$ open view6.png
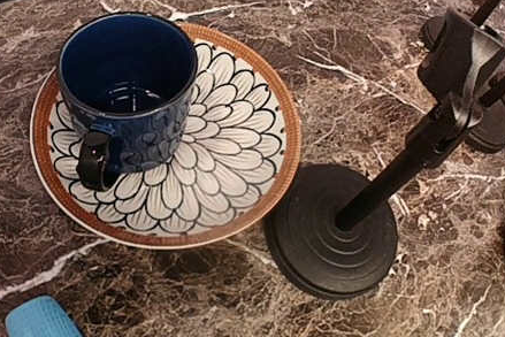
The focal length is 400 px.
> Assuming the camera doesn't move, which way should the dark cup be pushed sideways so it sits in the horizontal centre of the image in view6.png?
Right.
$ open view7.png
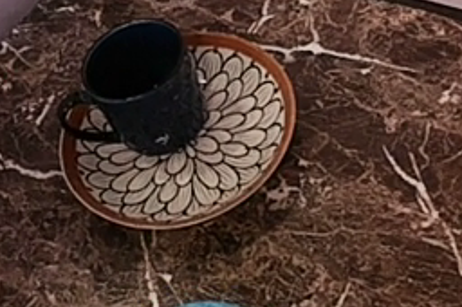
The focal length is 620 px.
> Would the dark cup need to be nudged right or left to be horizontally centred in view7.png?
Right.
